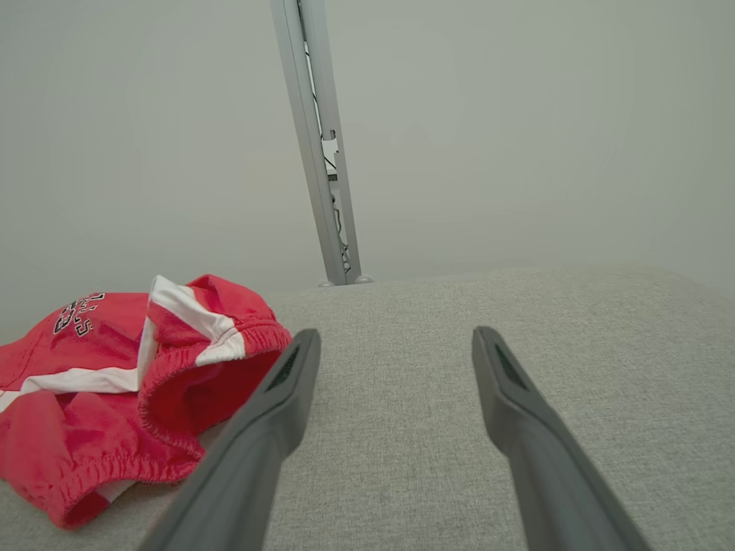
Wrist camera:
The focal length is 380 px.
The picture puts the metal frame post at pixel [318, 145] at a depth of 25.4 inches.
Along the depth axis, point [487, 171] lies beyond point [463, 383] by 15.7 inches.
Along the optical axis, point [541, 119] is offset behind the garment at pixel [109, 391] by 13.7 inches.
